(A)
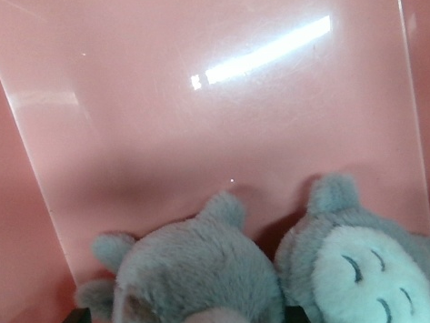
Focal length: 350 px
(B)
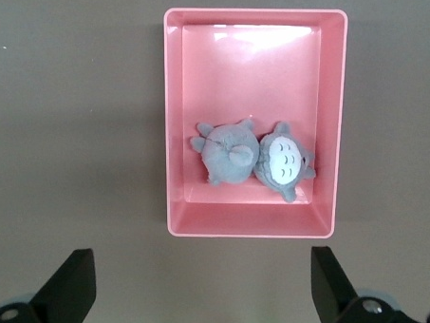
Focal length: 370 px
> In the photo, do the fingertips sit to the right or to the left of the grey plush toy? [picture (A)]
left
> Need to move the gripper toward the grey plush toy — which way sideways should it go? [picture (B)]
right
